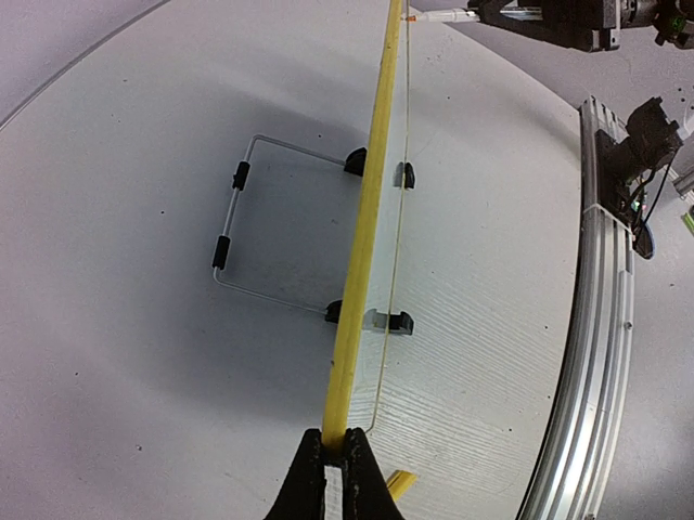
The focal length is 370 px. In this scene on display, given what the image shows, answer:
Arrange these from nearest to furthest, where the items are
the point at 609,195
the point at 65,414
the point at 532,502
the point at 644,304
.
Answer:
the point at 65,414, the point at 532,502, the point at 644,304, the point at 609,195

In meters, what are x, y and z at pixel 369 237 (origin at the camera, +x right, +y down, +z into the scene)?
(0.008, -0.004, 0.098)

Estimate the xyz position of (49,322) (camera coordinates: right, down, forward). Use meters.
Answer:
(-0.248, 0.059, 0.247)

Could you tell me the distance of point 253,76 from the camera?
40.7cm

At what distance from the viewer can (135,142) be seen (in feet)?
1.100

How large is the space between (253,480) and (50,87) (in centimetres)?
50.6

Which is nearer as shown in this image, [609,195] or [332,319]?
[332,319]

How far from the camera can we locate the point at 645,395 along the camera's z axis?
0.336m

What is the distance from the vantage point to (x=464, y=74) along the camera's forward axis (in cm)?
51.0

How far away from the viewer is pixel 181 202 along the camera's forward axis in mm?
321

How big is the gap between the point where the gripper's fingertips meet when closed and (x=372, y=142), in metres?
0.089

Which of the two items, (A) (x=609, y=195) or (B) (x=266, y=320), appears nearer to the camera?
(B) (x=266, y=320)

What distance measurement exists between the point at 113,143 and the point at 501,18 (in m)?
0.376

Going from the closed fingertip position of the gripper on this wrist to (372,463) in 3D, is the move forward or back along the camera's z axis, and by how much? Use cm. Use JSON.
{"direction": "back", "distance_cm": 2.0}

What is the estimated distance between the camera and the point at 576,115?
56.1 centimetres

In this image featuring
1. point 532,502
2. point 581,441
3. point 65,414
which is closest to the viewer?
point 65,414

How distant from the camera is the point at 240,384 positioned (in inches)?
10.60

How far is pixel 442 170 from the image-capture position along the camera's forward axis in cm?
40.8

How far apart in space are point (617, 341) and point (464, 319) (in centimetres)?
22.9

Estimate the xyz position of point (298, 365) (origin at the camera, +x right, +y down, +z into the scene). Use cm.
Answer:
(-3.1, 9.0, 28.6)

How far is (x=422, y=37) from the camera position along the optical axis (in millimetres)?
530

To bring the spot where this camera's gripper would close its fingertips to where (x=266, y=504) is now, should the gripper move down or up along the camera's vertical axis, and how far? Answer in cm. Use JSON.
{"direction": "down", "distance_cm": 14.0}

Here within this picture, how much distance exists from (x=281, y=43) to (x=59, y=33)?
324mm

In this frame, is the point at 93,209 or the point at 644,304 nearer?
the point at 93,209

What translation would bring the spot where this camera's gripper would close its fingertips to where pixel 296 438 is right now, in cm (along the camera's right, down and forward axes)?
(-3.2, 9.2, 16.7)

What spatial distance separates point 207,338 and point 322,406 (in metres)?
0.107

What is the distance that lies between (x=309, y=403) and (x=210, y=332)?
0.097m
